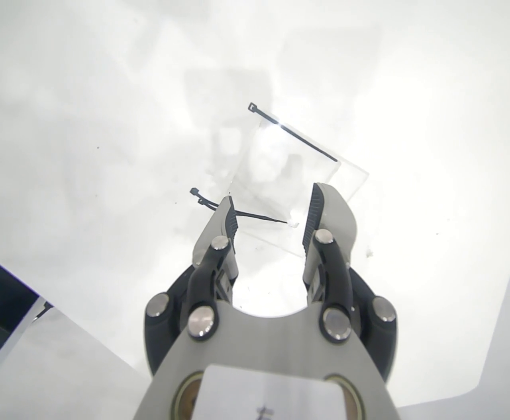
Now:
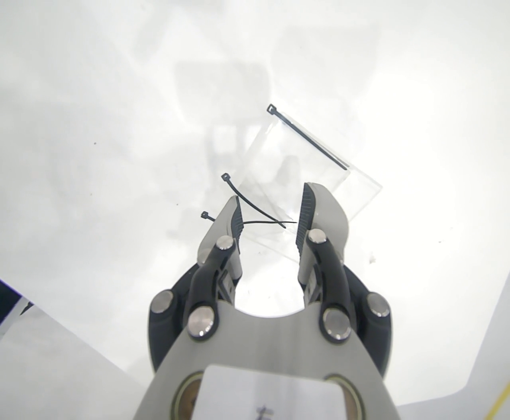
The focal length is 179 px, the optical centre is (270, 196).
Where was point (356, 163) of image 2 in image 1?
[346, 156]
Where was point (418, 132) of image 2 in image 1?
[406, 125]
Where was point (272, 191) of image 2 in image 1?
[265, 188]
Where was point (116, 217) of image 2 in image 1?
[119, 217]
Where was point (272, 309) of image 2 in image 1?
[273, 305]
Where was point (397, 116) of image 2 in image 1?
[384, 110]
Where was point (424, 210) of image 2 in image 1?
[419, 203]
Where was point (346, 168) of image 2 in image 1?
[337, 160]
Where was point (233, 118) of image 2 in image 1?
[224, 119]
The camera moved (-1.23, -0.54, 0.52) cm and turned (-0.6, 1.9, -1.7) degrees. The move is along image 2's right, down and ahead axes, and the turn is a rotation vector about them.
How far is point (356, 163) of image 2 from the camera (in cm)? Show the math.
Match in image 1: (346, 156)
Lens distortion: small
With the camera's turn undone = (346, 156) rotated by (0.6, -1.9, 1.7) degrees = (340, 157)
Disparity in x = 340 - 356 = -16 px
Pixels from centre = 340 - 270 = 70 px
Depth = (focal length * move right - pixels from centre * move ahead) / disparity = (179 * (-1.23) - 70 * 0.52) / (-16) = (-220.17 - 36.4) / (-16) = -256.57 / (-16) = 16.0 cm
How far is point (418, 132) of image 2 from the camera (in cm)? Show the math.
Match in image 1: (406, 125)
Lens distortion: small
With the camera's turn undone = (406, 125) rotated by (0.6, -1.9, 1.7) degrees = (399, 128)
Disparity in x = 399 - 418 = -19 px
Pixels from centre = 399 - 270 = 129 px
Depth = (focal length * move right - pixels from centre * move ahead) / disparity = (179 * (-1.23) - 129 * 0.52) / (-19) = (-220.17 - 67.08) / (-19) = -287.25 / (-19) = 15.1 cm
